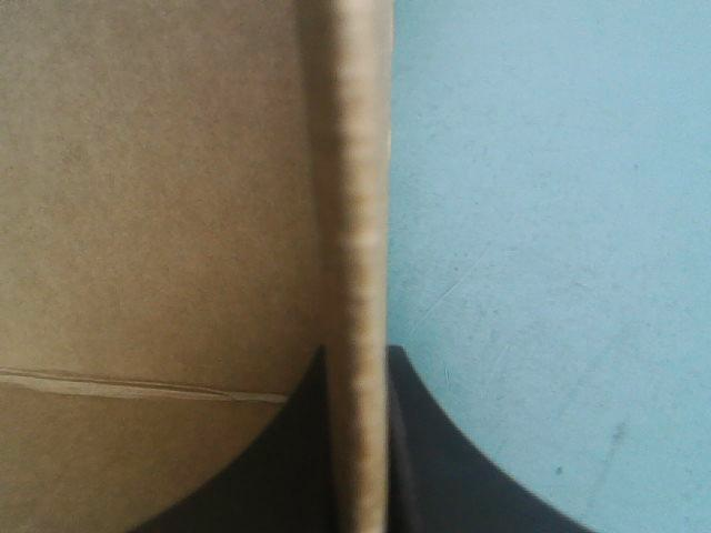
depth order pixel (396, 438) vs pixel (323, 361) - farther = pixel (323, 361)
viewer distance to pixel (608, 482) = 29.3 cm
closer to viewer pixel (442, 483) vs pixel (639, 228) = pixel (442, 483)
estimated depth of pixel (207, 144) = 17.2 cm
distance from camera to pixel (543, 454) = 29.5 cm
